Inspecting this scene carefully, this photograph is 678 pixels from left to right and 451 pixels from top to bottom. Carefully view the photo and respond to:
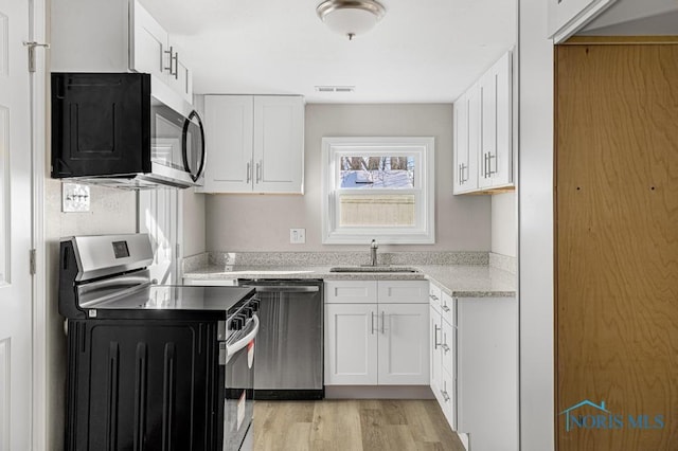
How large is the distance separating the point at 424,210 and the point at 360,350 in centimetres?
133

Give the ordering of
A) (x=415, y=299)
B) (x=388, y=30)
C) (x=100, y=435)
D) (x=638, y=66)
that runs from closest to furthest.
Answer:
(x=638, y=66)
(x=100, y=435)
(x=388, y=30)
(x=415, y=299)

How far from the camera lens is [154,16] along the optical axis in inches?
97.7

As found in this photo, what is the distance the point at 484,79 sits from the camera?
10.9 ft

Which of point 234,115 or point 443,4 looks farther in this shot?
point 234,115

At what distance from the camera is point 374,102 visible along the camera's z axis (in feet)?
14.0

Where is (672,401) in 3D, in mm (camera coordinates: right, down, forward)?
(629, 333, 981)

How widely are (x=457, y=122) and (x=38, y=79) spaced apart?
2.99m

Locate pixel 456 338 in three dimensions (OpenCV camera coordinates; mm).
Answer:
(634, 611, 2816)

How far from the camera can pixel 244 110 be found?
158 inches

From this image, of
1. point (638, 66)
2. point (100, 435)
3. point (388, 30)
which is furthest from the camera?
point (388, 30)

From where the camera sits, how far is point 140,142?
1.99 m

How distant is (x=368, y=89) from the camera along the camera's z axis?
382 centimetres

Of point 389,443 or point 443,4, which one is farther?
point 389,443

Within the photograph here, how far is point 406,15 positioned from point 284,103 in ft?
5.76

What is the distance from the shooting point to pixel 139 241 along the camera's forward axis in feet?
8.44

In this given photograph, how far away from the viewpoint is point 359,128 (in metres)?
4.32

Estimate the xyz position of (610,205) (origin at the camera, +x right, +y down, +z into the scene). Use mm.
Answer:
(530, -38, 1015)

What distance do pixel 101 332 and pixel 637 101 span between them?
193 cm

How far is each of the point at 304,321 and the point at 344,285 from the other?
15.0 inches

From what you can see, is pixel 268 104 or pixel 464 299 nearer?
pixel 464 299

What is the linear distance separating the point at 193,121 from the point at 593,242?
6.57 feet

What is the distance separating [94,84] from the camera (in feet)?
6.59
